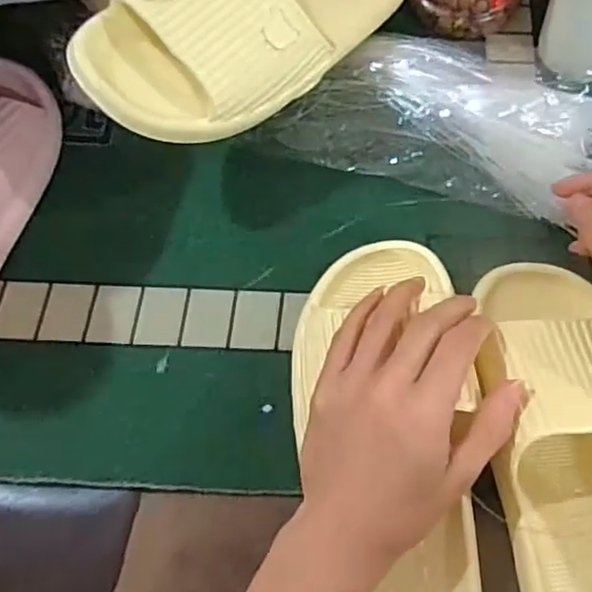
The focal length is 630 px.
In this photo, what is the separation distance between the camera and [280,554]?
0.323 metres

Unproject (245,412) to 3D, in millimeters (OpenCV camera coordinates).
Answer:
(-27, 69, 400)

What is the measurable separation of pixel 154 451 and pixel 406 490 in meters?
0.168

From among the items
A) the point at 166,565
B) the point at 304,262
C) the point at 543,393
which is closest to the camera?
the point at 543,393

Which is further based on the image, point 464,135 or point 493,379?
point 464,135

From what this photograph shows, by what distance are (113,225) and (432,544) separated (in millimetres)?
299

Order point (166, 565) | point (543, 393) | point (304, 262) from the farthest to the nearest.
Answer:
point (304, 262)
point (166, 565)
point (543, 393)

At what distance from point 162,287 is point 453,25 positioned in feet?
0.980

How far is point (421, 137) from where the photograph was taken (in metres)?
0.434

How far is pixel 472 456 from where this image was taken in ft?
0.997

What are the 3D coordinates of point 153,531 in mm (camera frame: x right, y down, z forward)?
(-77, 132, 388)

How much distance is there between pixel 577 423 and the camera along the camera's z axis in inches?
11.98

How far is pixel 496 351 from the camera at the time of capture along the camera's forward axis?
1.114ft

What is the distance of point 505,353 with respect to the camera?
33.7 cm

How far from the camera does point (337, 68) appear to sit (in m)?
0.472

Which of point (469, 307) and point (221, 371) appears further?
point (221, 371)

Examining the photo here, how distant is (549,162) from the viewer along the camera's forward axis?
0.399 metres

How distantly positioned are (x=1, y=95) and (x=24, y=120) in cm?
2.3

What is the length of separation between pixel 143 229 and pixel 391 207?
0.176 meters

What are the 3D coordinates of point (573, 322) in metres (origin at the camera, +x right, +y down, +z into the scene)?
(0.162, 0.015, 0.345)

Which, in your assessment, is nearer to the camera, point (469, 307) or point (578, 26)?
point (469, 307)

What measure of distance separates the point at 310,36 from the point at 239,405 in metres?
0.241

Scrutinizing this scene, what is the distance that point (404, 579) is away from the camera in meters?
0.341
